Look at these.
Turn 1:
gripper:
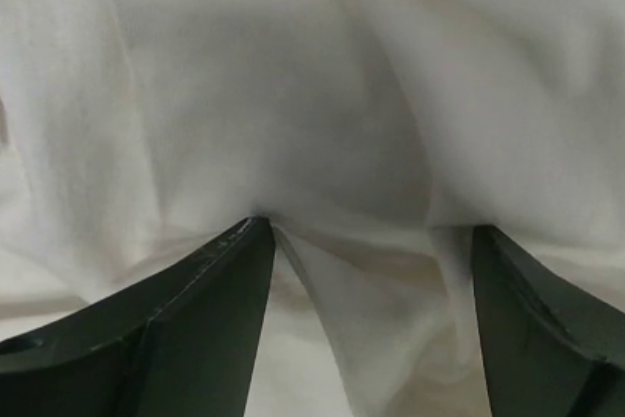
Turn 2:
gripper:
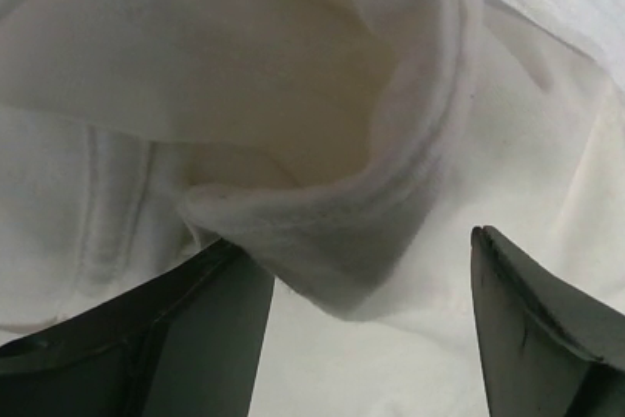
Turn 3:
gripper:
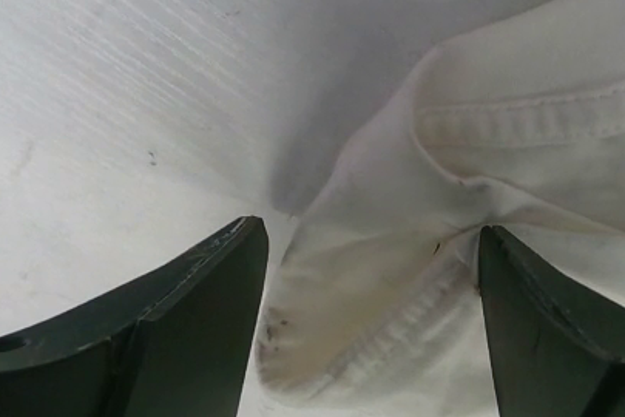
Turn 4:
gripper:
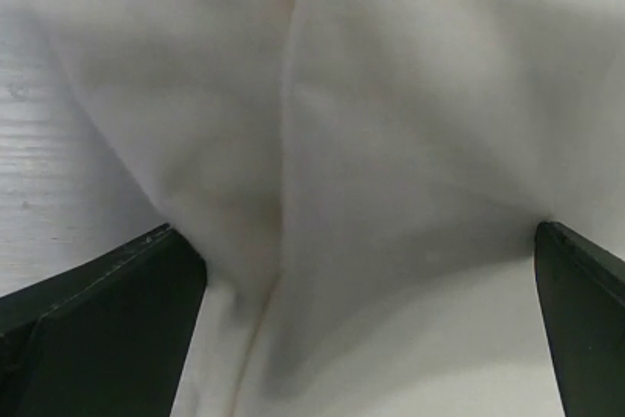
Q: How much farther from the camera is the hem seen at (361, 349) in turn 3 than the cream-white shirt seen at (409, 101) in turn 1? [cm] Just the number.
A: 2.9
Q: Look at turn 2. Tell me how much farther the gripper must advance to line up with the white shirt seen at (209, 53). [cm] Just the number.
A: 1.0
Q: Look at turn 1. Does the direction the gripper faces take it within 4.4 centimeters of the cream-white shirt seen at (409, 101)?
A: yes
